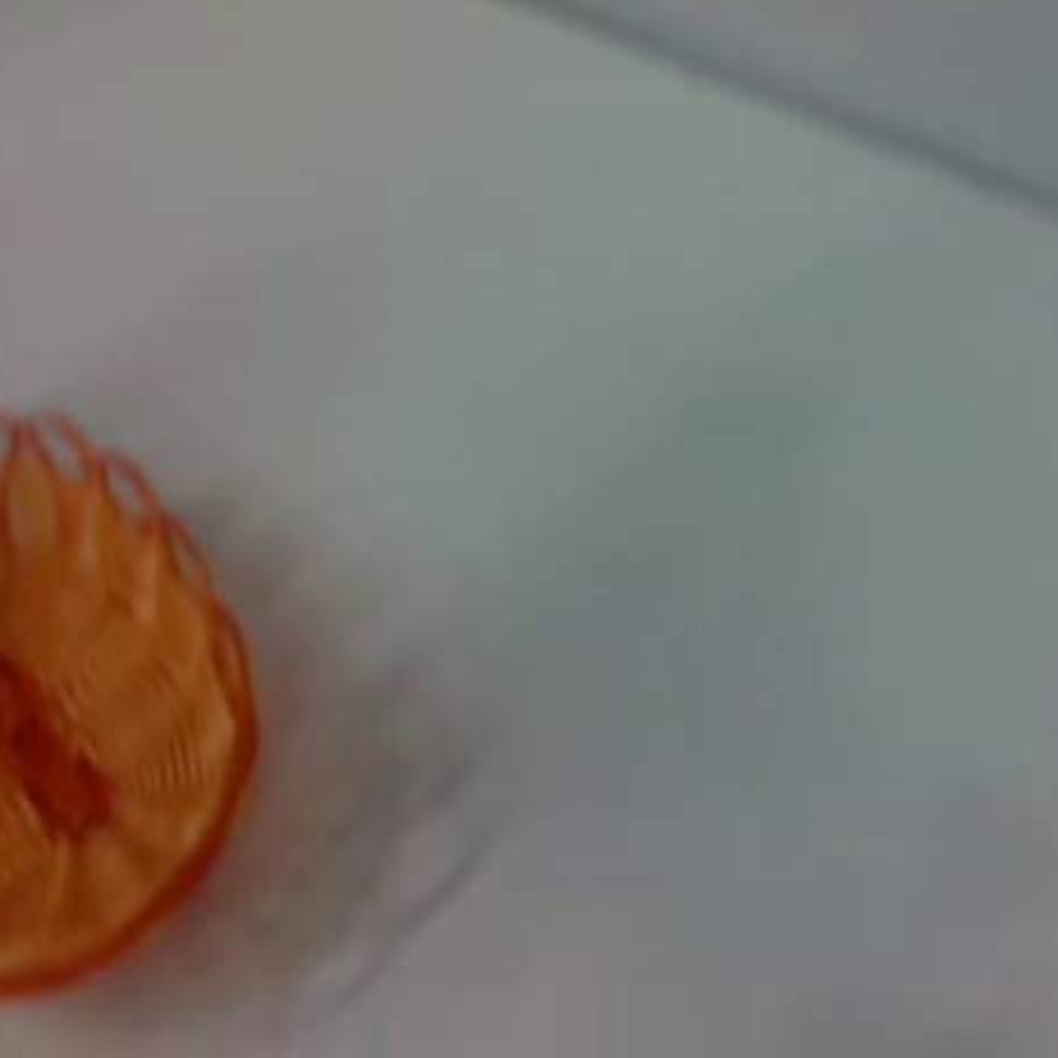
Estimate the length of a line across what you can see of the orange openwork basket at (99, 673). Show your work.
Actual size: about 13.1 cm
Edge pixels: (103, 455), (103, 965)
Size in pixels = 965 - 455 = 510 px
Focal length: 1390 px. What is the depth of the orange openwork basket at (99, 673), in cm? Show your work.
Depth = focal length * actual size / size in pixels = 1390 * 13.1 / 510 = 35.7 cm
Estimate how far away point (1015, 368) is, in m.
0.394
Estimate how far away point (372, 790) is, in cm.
33.9
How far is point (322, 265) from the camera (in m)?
0.464
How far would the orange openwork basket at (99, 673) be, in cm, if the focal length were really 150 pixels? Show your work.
Depth = focal length * actual size / size in pixels = 150 * 13.1 / 510 = 3.9 cm
